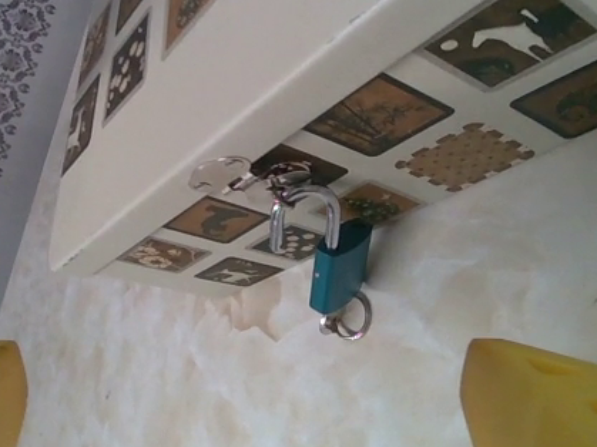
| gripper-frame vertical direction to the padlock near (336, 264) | Down. |
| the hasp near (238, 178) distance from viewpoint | 6.2 in. |
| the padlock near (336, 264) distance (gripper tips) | 3.6 in. |
